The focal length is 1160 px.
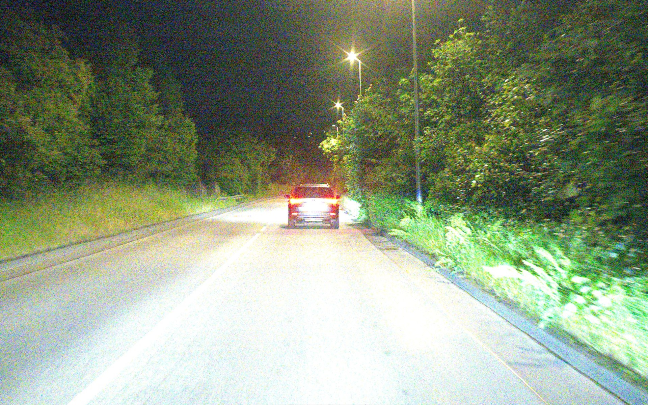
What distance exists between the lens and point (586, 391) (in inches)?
343

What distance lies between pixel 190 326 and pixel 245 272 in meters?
7.99

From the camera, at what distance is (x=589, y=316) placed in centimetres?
1014

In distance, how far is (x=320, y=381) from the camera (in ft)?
29.7

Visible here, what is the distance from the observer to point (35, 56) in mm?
29892

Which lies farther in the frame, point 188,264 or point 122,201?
point 122,201

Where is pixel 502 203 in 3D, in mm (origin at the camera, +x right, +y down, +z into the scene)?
(2992, 83, 19144)

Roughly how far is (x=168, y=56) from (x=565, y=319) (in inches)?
1839

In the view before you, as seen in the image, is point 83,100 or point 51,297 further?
point 83,100

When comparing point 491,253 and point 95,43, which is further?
point 95,43

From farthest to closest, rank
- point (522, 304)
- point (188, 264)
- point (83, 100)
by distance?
point (83, 100) → point (188, 264) → point (522, 304)

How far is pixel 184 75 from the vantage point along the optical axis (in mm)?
58573

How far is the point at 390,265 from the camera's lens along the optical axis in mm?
22537

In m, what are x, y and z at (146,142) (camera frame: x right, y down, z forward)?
(-6.10, -1.93, 40.15)

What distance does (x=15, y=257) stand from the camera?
21036 mm

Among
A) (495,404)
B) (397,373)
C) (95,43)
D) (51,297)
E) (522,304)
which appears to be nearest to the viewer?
(495,404)

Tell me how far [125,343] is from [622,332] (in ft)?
15.9

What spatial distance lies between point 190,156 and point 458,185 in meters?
33.6

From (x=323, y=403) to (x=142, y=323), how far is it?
4.91 meters

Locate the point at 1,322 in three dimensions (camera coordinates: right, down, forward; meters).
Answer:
(-3.51, 1.35, 12.68)

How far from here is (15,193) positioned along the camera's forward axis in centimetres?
2637

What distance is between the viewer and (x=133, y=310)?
14.0 m

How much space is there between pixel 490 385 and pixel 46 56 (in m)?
23.5
